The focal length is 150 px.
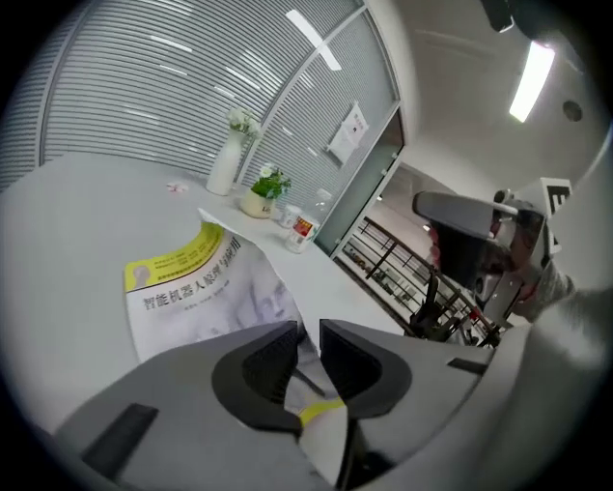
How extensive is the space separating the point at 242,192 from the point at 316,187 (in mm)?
788

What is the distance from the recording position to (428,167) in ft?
5.840

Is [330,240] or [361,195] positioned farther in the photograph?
[330,240]

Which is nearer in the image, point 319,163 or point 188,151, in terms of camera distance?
point 188,151

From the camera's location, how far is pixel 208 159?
618 millimetres

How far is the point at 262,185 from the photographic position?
44.4 centimetres

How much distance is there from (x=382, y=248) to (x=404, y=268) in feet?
1.887

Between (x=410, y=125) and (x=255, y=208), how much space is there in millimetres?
2577

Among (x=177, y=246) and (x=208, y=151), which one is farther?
(x=208, y=151)

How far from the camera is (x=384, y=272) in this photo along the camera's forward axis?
2.773 meters

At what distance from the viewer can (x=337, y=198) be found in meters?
1.618

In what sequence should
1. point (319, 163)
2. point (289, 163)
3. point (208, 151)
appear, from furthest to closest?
point (319, 163) > point (289, 163) > point (208, 151)

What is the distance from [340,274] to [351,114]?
4.189 feet

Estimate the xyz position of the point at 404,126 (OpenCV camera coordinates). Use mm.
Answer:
(1345, -1652, 1459)

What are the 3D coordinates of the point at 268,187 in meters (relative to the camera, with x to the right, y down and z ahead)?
(-0.121, -0.189, 0.445)

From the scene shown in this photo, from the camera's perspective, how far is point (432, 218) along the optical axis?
0.116 m

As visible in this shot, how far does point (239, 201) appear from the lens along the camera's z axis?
1.779 feet

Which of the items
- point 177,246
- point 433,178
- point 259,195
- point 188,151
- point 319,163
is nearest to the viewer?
point 177,246

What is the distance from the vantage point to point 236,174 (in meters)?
0.762

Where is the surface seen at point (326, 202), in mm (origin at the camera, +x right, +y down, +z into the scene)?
(56, -118, 390)

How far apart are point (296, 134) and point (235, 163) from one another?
1.983 feet

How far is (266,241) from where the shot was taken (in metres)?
0.399

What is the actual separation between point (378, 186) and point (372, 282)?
1927 mm
